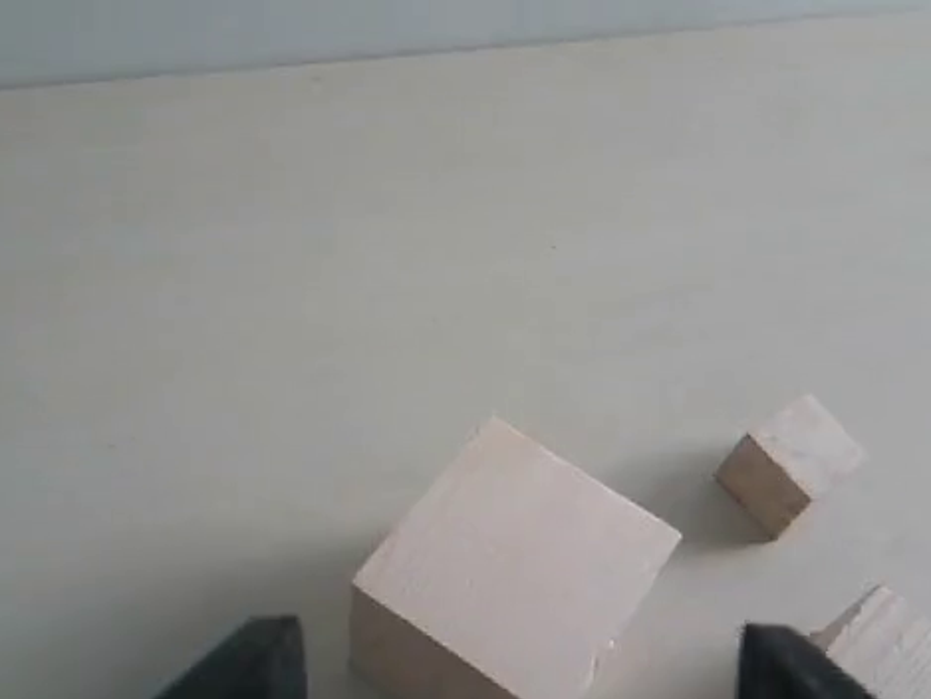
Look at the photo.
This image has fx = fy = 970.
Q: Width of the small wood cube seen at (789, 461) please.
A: 53 millimetres.
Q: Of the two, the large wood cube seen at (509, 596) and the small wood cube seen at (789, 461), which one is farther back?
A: The small wood cube.
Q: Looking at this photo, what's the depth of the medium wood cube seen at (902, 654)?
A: 343 millimetres.
